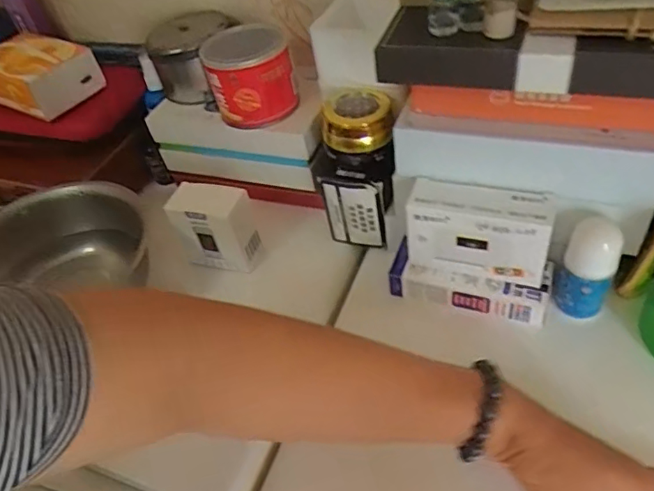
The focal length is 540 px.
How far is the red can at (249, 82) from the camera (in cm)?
53.4
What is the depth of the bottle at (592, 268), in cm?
42.4
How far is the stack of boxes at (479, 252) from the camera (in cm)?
44.8
